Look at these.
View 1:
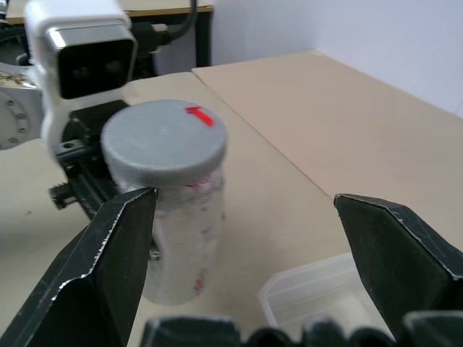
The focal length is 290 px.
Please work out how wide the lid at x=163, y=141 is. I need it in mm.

48

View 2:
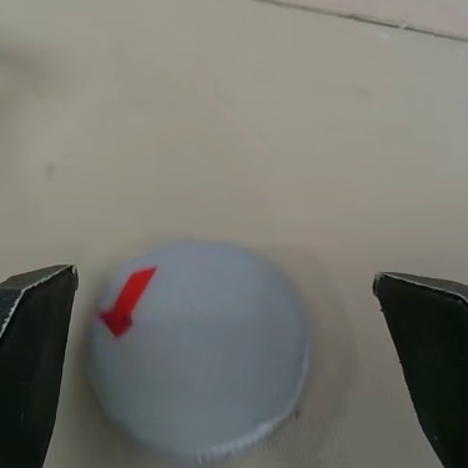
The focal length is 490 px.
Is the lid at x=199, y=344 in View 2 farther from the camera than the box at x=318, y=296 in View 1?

no

